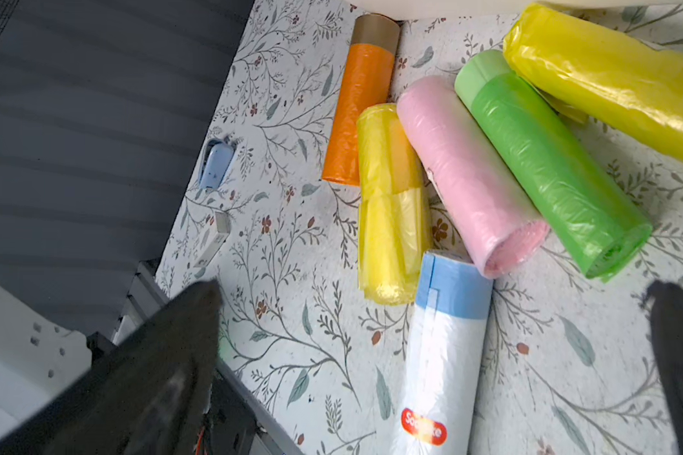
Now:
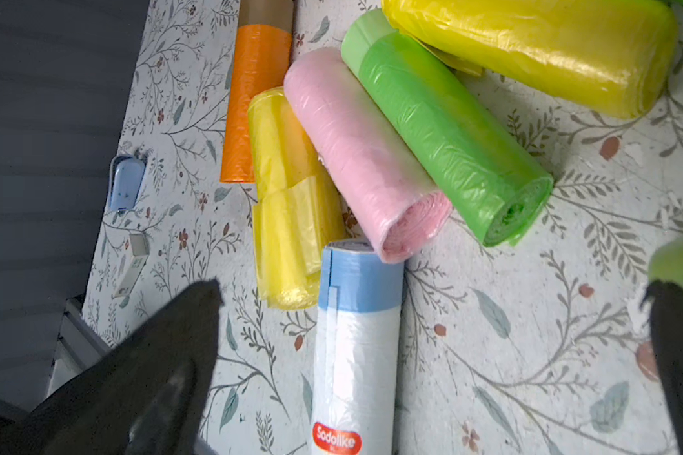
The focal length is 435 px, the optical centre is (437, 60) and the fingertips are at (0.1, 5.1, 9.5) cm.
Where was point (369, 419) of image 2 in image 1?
[455, 415]
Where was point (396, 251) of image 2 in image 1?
[491, 268]
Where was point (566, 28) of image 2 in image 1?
out of view
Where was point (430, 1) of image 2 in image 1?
[553, 53]
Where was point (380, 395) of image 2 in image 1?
[465, 396]
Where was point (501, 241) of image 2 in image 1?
[596, 276]
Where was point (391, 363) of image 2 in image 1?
[475, 369]
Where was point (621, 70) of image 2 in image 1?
out of view
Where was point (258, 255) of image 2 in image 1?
[359, 248]
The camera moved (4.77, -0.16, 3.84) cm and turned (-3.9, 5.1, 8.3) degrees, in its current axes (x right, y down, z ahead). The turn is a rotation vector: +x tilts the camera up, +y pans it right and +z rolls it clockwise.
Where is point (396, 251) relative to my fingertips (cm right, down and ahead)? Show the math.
Same point in image 1: (491, 268)
Lens distortion: small
With the camera's turn undone = (491, 268) rotated by (3.9, -5.1, -8.3) degrees = (477, 224)
Shift in x = 477 - 396 = 81 px
Pixels from centre = 477 - 437 = 40 px
Depth = (focal length * move right - pixels from centre * move ahead) / shift = (435 * 4.77 - 40 * 3.84) / 81 = (2074.95 - 153.6) / 81 = 1921.35 / 81 = 23.7 cm
Right of the camera ~ -2.2 cm
Down from the camera ~ 9.7 cm
Offset = (right, down, depth) - fingertips = (-2.2, 9.7, 23.7) - (0.1, 5.1, 9.5) = (-2.3, 4.6, 14.2) cm
Between the fingers? no
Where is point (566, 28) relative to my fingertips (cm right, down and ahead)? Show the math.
Same point in image 1: out of view, so can't triangulate
Estimated depth ~ 18.2 cm
Right of the camera = (x - centre x) * depth / focal length = (566 - 437) * 18.2 / 435 = 5.4 cm
Down from the camera = (y - centre y) * depth / focal length = (28 - 60) * 18.2 / 435 = -1.3 cm
Offset = (right, down, depth) - fingertips = (5.4, -1.3, 18.2) - (0.1, 5.1, 9.5) = (5.3, -6.4, 8.7) cm
Between the fingers? no
